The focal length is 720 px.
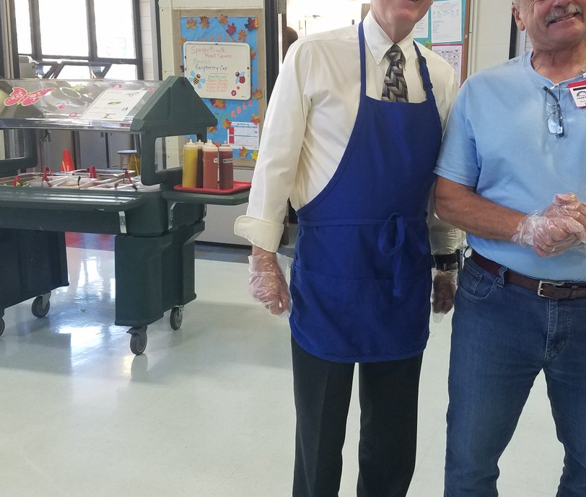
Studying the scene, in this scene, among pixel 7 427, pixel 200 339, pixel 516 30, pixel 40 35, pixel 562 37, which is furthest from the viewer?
pixel 40 35

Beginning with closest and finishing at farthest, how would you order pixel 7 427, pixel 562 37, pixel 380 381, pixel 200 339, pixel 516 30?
pixel 562 37, pixel 380 381, pixel 7 427, pixel 200 339, pixel 516 30

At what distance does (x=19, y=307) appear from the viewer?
4359mm

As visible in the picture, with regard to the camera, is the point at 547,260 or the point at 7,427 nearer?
the point at 547,260

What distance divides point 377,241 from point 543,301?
390 mm

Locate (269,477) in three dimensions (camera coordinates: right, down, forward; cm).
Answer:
(-8, 79, 255)

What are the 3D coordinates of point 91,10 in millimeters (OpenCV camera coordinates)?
(-2386, -2815, 8299)

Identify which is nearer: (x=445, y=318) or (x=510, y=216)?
(x=510, y=216)

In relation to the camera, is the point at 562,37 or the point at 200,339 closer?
the point at 562,37

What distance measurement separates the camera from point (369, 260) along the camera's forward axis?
174 centimetres

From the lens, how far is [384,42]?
174cm

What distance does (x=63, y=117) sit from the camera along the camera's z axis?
12.3ft

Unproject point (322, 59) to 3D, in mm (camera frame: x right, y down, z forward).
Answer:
(72, -454, 1705)

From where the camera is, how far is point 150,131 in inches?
135

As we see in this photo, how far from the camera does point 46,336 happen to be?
3.89 m

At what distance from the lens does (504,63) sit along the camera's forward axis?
1.70 metres

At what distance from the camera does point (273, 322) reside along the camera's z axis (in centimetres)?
414

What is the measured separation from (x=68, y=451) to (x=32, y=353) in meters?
1.08

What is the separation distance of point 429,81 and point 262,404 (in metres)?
1.77

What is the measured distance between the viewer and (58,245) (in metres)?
4.22

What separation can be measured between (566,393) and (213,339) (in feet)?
7.83

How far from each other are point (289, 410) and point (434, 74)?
169cm

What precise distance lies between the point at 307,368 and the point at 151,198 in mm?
1852
